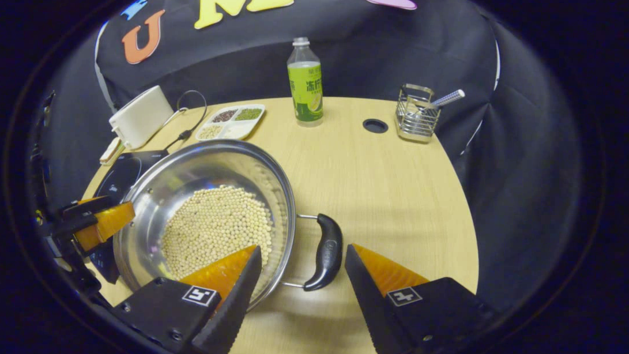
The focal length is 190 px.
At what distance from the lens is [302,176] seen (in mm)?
295

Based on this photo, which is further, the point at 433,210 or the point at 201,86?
the point at 201,86

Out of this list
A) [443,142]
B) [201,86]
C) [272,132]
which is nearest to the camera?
[272,132]

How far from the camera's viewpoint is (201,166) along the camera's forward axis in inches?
9.76

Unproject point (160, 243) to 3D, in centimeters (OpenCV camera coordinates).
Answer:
(-23.4, 11.7, 19.1)

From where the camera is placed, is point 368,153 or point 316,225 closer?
point 316,225

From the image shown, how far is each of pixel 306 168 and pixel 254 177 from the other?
9.8cm

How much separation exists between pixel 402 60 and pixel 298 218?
604 millimetres

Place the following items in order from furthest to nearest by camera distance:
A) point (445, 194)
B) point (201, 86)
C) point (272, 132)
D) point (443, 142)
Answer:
point (443, 142) > point (201, 86) > point (272, 132) > point (445, 194)

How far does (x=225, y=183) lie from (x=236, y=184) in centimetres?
2.0

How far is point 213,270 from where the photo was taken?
91mm

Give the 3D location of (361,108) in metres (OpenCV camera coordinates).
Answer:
(0.124, -0.203, 0.439)

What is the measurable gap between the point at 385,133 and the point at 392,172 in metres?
0.121

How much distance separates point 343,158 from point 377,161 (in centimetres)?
6.0

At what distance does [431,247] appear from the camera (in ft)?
0.647

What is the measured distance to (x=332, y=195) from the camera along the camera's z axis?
0.268 m

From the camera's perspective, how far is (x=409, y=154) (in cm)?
31.6

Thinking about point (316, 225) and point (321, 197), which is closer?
point (316, 225)

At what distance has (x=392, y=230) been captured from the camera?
222 millimetres

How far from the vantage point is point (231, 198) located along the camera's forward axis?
9.90 inches

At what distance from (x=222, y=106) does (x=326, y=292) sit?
0.598 meters

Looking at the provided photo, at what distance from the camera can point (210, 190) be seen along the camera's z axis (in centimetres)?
25.9

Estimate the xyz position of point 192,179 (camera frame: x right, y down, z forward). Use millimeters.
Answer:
(-197, 5, 251)
